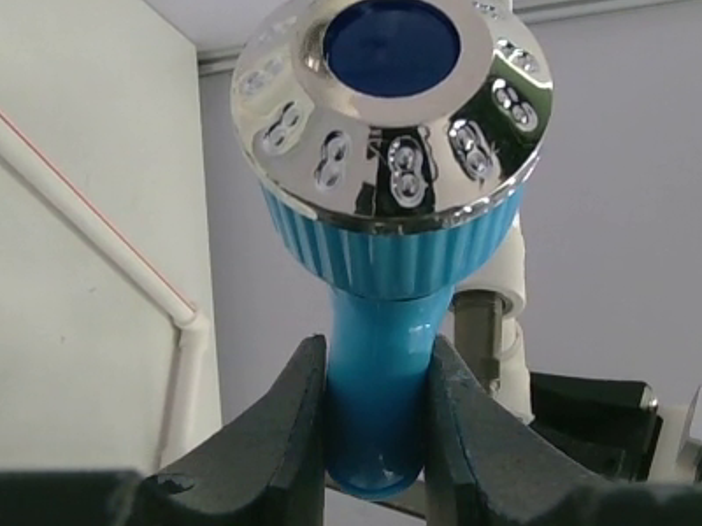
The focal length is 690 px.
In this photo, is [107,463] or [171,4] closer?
[107,463]

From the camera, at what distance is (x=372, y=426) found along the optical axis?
11.9 centimetres

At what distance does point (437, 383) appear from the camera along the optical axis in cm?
11.4

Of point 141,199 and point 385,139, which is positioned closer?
point 385,139

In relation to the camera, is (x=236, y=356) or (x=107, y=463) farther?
(x=236, y=356)

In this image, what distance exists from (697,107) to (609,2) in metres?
0.176

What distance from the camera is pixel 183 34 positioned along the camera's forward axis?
94.0 centimetres

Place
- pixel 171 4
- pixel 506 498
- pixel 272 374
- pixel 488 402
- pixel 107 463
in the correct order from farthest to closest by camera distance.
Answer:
1. pixel 272 374
2. pixel 171 4
3. pixel 107 463
4. pixel 488 402
5. pixel 506 498

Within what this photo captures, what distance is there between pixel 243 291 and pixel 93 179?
32.6cm

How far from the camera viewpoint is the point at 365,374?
0.113 metres

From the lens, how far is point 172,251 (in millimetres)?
838

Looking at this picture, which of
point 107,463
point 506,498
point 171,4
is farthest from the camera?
point 171,4

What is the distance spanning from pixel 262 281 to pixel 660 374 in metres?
0.540

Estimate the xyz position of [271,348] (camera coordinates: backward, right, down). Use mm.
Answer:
(-967, -110, 119)

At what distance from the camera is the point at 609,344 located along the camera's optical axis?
0.854 m

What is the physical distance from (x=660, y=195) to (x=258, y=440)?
86.8cm

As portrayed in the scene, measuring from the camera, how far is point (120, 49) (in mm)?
769

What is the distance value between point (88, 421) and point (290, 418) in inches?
23.49

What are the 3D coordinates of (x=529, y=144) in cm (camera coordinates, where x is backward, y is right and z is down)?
(-8.5, 2.2, -1.5)

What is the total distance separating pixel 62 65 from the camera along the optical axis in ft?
2.177

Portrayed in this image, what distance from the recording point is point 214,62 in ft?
3.319

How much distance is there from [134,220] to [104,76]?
0.503ft

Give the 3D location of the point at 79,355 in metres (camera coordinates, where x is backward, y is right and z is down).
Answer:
(-0.636, -0.246, 0.084)
